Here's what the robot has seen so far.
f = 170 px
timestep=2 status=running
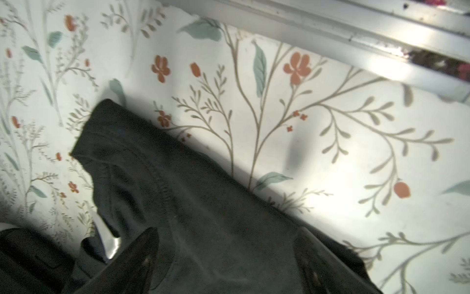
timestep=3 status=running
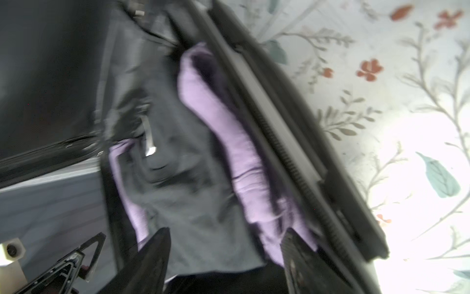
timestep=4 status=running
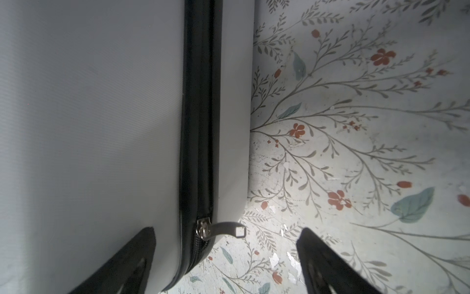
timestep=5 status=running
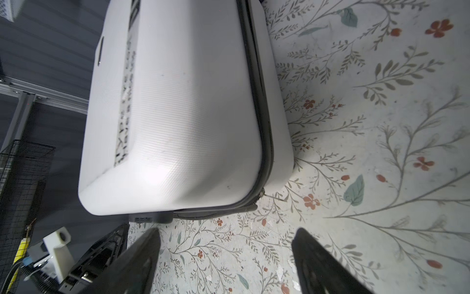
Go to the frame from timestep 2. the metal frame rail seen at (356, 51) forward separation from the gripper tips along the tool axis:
4 cm
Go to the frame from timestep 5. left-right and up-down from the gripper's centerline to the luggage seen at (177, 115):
left 3 cm; up 6 cm
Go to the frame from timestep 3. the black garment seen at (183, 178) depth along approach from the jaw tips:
10 cm
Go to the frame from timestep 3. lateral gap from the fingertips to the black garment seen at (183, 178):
left 5 cm
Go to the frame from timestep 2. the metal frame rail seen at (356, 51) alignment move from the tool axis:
right 7 cm; up 9 cm
